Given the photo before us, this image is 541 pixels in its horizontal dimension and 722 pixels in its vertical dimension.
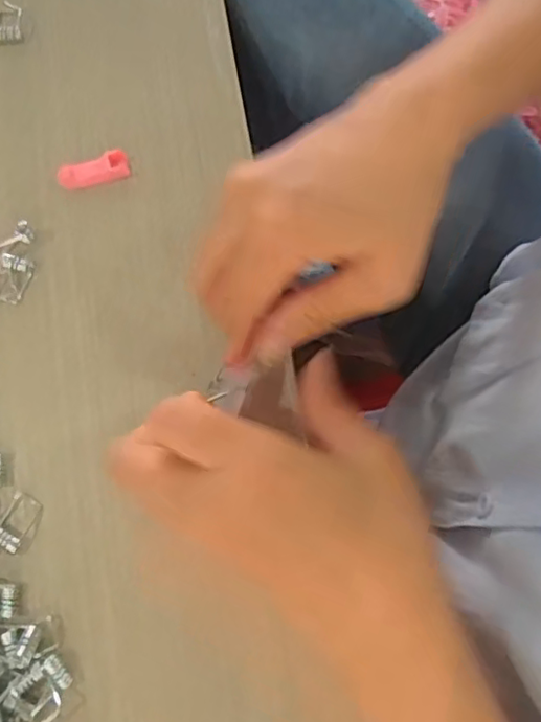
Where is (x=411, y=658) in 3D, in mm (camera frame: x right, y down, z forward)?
(45, 95, 220)

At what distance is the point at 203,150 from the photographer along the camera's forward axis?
0.32 meters

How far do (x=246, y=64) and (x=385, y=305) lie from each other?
215 mm

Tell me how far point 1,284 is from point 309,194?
0.16 meters

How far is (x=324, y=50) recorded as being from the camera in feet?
1.19

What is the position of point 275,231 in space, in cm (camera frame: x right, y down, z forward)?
(0.2, -4.6, 22.7)

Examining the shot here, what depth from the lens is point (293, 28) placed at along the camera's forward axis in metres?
0.36

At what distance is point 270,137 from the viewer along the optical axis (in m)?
0.40

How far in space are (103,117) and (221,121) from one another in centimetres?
6.2

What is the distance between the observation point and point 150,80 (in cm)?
33.5

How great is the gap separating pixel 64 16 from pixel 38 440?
0.23m

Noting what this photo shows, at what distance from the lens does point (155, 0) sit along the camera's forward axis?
34.7cm

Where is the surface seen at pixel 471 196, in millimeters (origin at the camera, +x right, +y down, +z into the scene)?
(123, -102, 403)

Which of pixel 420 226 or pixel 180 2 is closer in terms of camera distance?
pixel 420 226

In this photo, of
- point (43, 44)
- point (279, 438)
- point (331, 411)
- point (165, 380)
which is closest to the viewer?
point (279, 438)

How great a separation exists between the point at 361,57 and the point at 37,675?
0.35 m

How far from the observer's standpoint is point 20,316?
0.30m

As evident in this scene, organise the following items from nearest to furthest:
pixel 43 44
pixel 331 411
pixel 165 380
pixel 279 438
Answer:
pixel 279 438 < pixel 331 411 < pixel 165 380 < pixel 43 44

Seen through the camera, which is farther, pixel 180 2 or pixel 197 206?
pixel 180 2

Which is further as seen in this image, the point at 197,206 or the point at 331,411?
the point at 197,206

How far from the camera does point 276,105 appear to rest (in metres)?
0.39

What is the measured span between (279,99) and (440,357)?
19.4cm

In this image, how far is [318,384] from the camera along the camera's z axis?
0.905 feet
